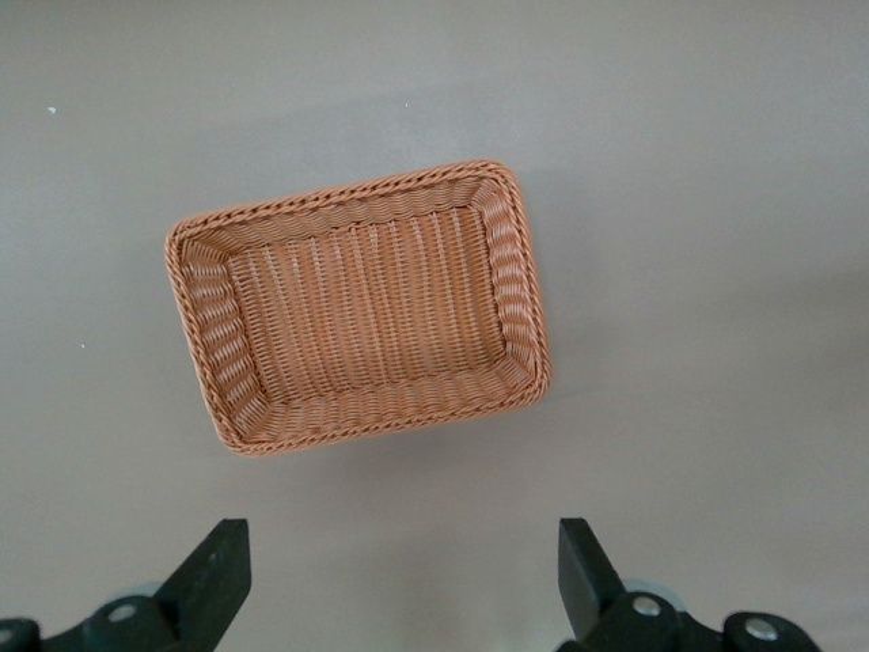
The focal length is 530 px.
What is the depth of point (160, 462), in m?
0.59
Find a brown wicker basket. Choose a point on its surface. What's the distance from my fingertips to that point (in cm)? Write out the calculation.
Where the fingertips would meet: pixel (405, 530), depth ≈ 16.4 cm
Brown wicker basket: pixel (372, 306), depth ≈ 56.0 cm
Forward = object depth − fingertip depth = 56.0 − 16.4 = 39.6 cm
Right of the fingertips ≈ -6.0 cm
Down from the fingertips ≈ -8.9 cm
Distance = √(forward² + right² + down²) = √(39.6² + (-6.0)² + (-8.9)²) = 41.0 cm
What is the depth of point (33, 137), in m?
0.53
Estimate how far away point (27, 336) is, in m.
0.56
